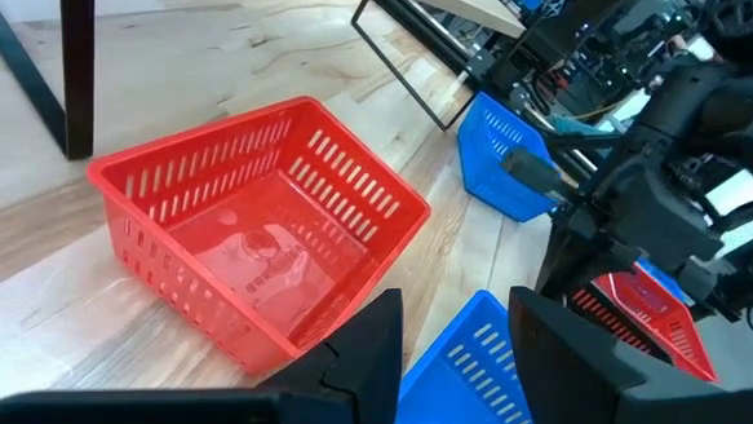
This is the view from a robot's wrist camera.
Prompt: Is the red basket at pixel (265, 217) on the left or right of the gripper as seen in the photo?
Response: left

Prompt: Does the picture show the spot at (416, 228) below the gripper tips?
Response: no

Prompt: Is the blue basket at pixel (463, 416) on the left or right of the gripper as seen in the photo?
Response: right

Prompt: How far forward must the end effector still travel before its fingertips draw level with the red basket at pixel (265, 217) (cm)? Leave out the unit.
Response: 16.2

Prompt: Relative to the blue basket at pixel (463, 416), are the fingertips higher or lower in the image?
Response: higher

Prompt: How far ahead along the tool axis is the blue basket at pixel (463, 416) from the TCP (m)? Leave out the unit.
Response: 0.115

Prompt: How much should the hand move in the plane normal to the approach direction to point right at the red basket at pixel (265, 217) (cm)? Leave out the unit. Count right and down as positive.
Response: (-10.9, 2.7)

